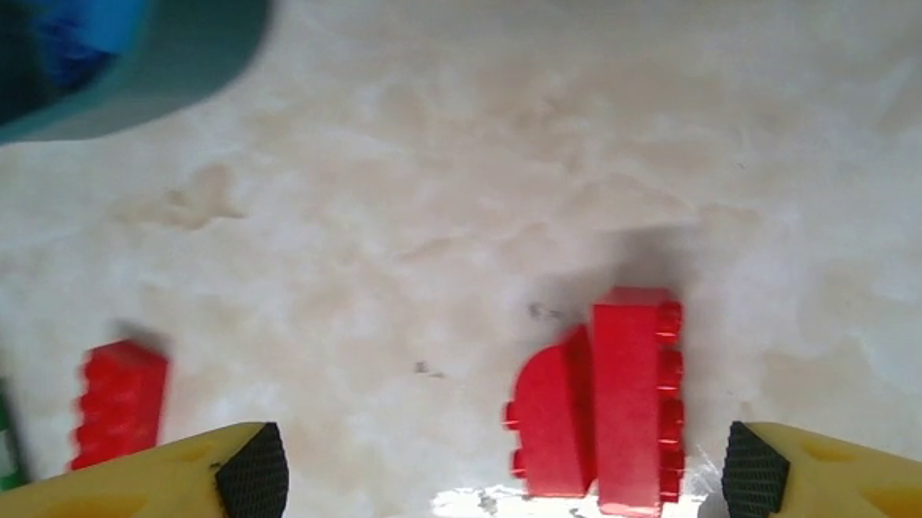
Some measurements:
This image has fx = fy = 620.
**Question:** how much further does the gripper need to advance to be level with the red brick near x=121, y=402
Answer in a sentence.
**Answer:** In the pointing direction, the distance still to close between the jaws and the red brick near x=121, y=402 is 0.143 metres.

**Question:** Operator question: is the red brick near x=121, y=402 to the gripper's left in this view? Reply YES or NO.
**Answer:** YES

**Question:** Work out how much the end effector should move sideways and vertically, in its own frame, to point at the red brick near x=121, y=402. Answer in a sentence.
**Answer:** The in-plane displacement from the gripper axis to the red brick near x=121, y=402 amounts to 0.171 metres left and 0.120 metres down.

